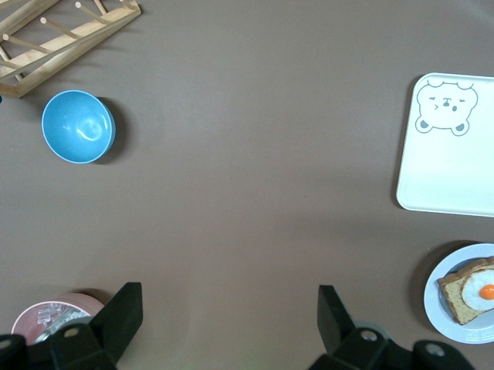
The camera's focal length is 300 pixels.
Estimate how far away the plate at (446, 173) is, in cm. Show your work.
True size ≈ 26.7 cm
Edge pixels: (444, 212), (455, 75)
Apparent size = √((455 − 444)² + (212 − 75)²) = 137 px
Distance = focal length × true size ÷ apparent size = 300 × 26.7 ÷ 137 = 58.5 cm
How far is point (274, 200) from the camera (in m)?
0.617
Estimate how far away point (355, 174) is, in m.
0.603
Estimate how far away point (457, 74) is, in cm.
56.6
